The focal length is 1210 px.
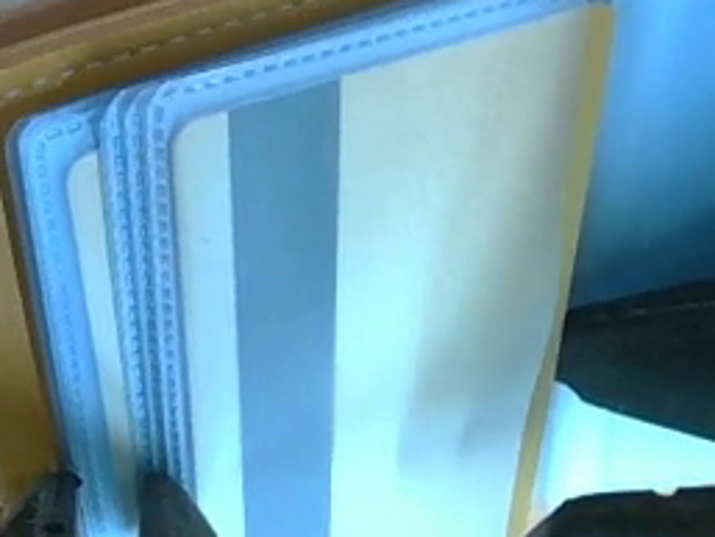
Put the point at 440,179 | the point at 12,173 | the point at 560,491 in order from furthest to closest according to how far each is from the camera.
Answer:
the point at 560,491
the point at 440,179
the point at 12,173

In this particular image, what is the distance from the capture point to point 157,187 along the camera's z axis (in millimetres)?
122

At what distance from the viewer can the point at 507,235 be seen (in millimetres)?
151

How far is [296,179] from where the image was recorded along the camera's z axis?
5.14 inches

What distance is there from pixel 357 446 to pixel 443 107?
0.149 ft

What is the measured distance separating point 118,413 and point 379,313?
34 mm

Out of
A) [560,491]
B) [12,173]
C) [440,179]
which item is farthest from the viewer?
[560,491]

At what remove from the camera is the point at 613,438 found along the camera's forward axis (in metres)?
0.180

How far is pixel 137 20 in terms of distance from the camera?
123 millimetres

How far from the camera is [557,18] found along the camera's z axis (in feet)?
0.458

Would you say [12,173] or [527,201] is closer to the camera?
[12,173]

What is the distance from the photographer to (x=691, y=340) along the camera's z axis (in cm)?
16.1

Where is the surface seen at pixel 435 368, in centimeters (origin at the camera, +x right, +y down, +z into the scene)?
(0.9, 1.3, 15.6)

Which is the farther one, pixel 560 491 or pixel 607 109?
pixel 560 491

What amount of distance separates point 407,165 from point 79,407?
4.5 cm

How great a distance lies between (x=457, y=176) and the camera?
0.142m

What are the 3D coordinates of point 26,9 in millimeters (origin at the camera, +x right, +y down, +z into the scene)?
(-34, -26, 120)

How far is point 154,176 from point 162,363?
0.076ft

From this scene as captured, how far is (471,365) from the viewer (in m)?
0.159

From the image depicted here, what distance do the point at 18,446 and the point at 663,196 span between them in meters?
0.085

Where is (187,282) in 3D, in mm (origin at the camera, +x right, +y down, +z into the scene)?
(-19, 1, 130)

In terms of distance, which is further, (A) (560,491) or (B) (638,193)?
(A) (560,491)
